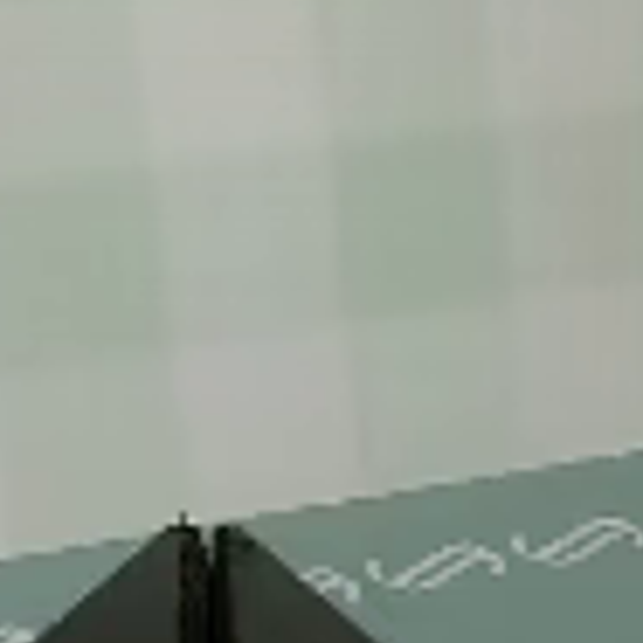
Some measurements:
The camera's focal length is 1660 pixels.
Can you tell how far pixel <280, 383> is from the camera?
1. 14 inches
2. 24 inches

1

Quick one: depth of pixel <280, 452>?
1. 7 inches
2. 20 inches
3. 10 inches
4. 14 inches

4

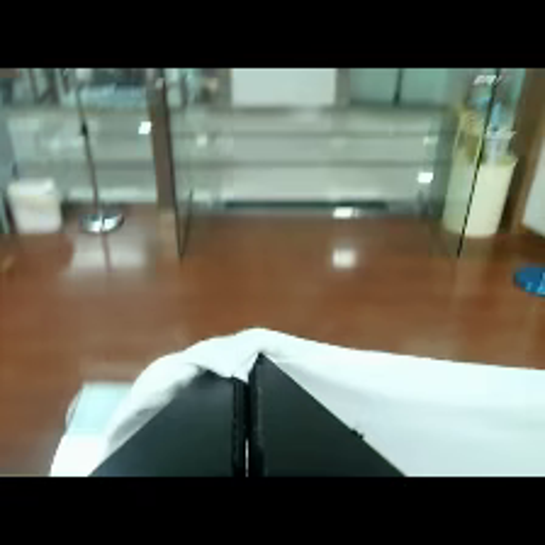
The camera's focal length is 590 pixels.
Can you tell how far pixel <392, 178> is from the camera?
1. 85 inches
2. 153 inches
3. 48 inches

3

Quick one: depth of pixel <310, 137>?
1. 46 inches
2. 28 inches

1

